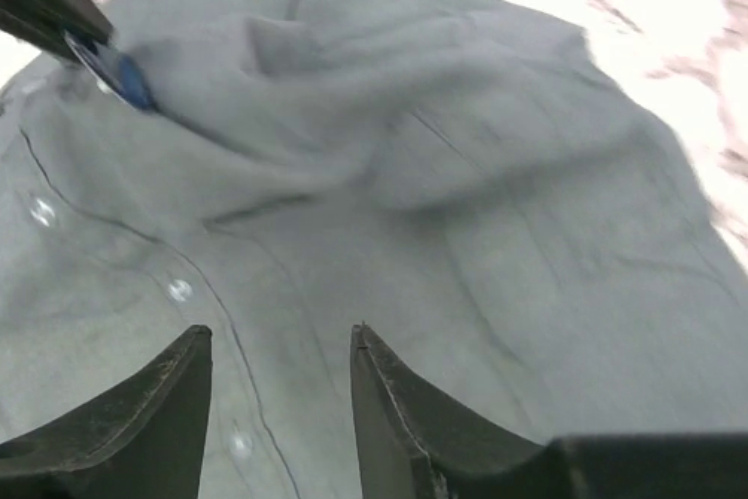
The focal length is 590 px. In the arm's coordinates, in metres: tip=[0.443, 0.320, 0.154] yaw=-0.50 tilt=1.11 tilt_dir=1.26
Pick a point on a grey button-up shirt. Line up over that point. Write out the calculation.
Grey button-up shirt: at (380, 192)
Going straight down, the gripper lands at: (396, 356)
Gap right in the image ≈ -0.001 m
Gap up in the image ≈ 0.076 m
Image right, in the arm's axes = (cos(yaw), sin(yaw)) = (cos(-0.50), sin(-0.50)) = (0.878, -0.479)
Image up, in the arm's axes = (-sin(yaw), cos(yaw)) = (0.479, 0.878)
Move = gap right × image right + gap up × image up = -0.001 × (0.878, -0.479) + 0.076 × (0.479, 0.878) = (0.036, 0.067) m
Goal = tip + move = (0.443, 0.320) + (0.036, 0.067) = (0.479, 0.387) m
Length of the move = √(0.036² + 0.067²) = 0.076 m
Lined up to begin with (within 0.02 m)? 0.076 ≥ 0.02, so no
